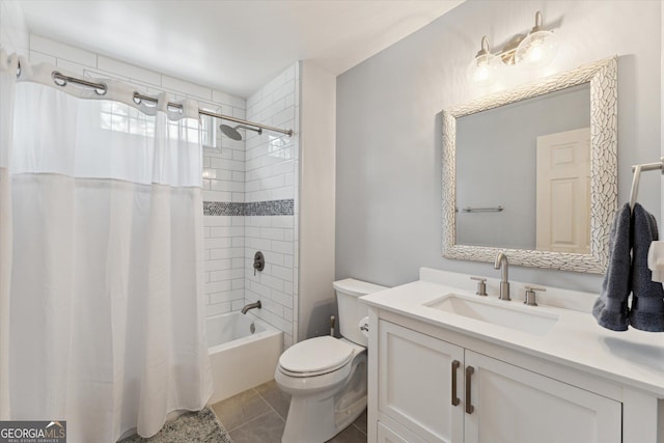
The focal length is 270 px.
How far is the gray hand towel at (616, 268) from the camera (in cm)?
74.7
